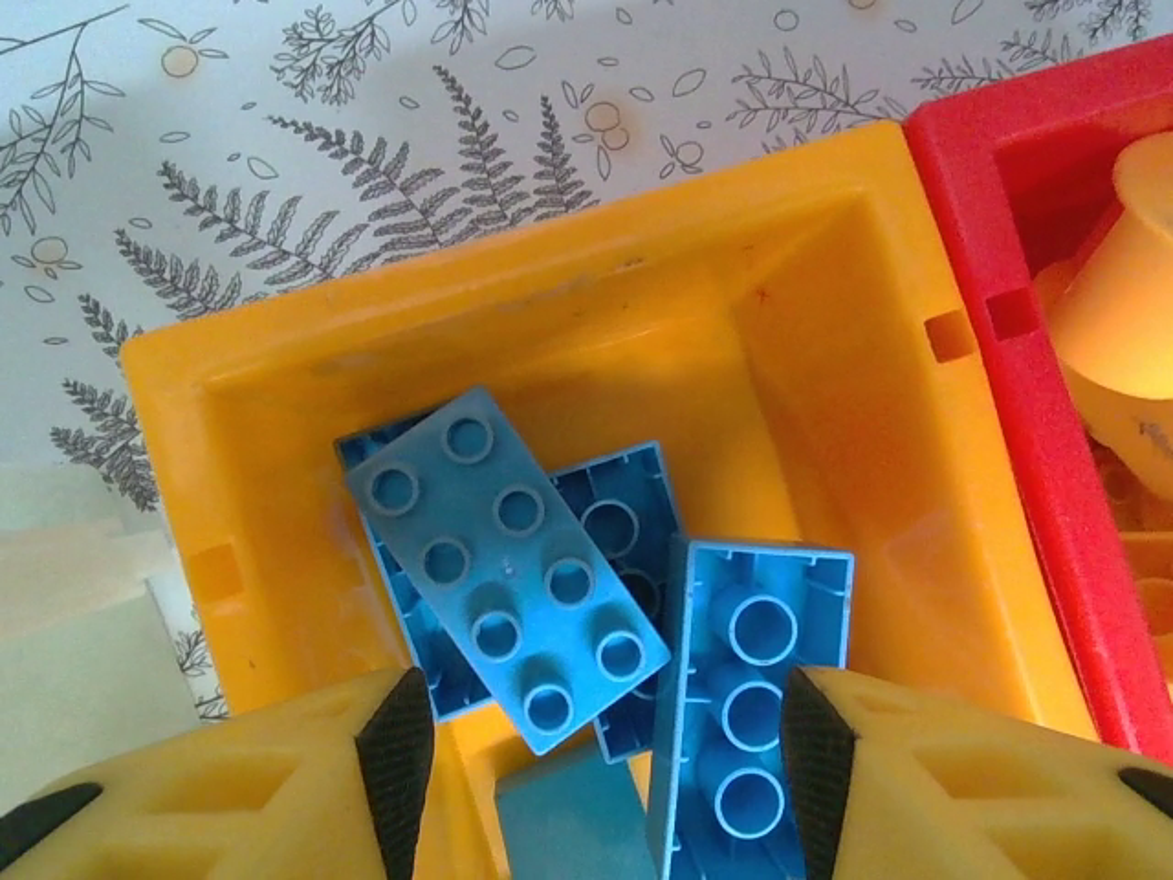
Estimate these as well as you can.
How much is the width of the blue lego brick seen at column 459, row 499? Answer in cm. I'd say 3.1cm.
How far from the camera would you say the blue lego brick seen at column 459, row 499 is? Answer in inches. I'd say 5.2in.
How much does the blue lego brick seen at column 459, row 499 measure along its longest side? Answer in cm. I'd say 6.3cm.
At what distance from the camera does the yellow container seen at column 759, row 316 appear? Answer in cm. Around 16.3cm.
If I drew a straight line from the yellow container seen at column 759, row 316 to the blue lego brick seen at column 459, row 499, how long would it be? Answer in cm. About 8.0cm, straight-line.
